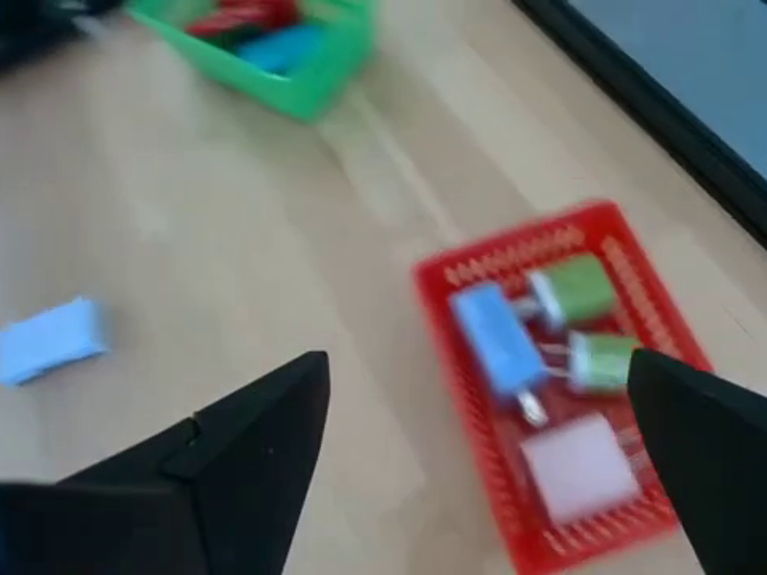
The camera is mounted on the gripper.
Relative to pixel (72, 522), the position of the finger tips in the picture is higher.
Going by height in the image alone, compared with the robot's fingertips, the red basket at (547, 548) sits lower.
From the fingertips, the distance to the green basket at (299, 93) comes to 30.7 centimetres.
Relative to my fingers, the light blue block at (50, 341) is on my left.
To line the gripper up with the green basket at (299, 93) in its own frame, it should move 10.6 centimetres left and 5.5 centimetres up.
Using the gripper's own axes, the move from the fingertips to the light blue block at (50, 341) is 24.9 centimetres left, 8.7 centimetres down and 18.7 centimetres forward.
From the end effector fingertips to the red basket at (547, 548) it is 15.7 centimetres.
